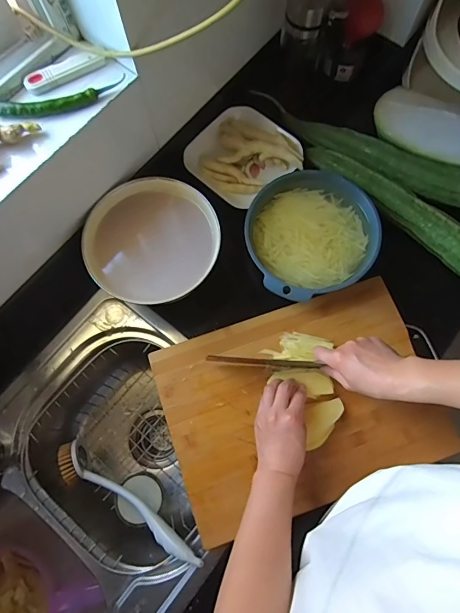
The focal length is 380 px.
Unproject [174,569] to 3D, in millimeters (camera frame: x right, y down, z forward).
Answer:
(-80, 378, 551)

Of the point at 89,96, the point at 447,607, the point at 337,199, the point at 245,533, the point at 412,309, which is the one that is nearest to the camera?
the point at 447,607

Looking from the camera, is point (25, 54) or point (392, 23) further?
point (392, 23)

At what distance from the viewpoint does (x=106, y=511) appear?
25.89 inches

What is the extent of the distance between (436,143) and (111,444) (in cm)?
82.7

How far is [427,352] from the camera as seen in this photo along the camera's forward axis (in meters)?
0.610

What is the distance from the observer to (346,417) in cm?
56.9

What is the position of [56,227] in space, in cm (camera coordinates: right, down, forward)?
(-29.2, -13.3, 64.6)

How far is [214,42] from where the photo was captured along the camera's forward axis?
2.003 ft

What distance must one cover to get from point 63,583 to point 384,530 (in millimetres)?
625

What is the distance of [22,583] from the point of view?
0.698 meters

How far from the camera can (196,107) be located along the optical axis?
0.663m

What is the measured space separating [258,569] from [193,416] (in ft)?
0.749

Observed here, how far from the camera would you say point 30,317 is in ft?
2.707

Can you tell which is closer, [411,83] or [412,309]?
[411,83]

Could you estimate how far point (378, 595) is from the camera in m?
0.270

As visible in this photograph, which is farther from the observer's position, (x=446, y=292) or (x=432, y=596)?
(x=446, y=292)

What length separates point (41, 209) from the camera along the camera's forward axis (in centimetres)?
62.6

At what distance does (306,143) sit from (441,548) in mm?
638

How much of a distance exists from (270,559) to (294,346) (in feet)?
0.915

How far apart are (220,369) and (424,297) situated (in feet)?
1.610

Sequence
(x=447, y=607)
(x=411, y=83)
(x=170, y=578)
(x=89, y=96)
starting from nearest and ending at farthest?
(x=447, y=607) → (x=89, y=96) → (x=170, y=578) → (x=411, y=83)

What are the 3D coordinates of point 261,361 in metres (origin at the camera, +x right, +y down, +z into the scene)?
(0.049, 0.085, 0.593)
